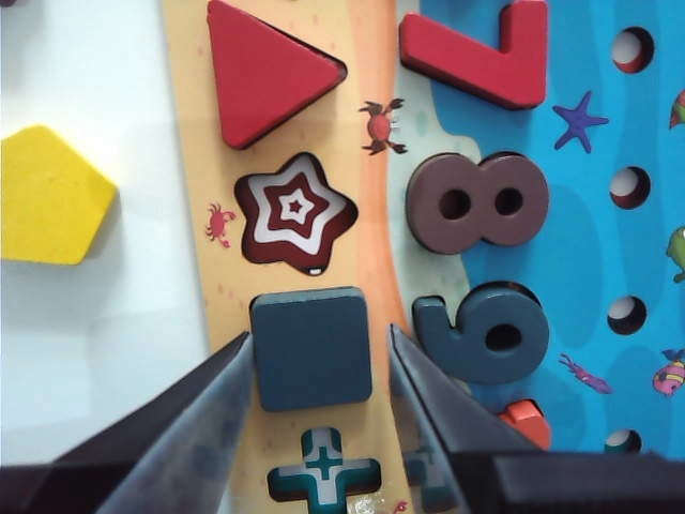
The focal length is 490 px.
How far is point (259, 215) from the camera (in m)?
0.141
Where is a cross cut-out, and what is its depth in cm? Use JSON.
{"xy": [324, 470], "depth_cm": 15.2}
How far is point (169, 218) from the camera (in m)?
0.141
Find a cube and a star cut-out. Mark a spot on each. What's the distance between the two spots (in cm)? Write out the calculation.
Cube: pixel (311, 348), depth ≈ 13.2 cm
Star cut-out: pixel (295, 209), depth ≈ 14.2 cm
Offset in the image plane ≈ 3.9 cm
Depth offset = 14.2 − 13.2 = 1.0 cm
Straight-line distance = √(offset in the image plane² + depth offset²) = √(3.9² + 1.0²) = 4.0 cm
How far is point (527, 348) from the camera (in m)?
0.142
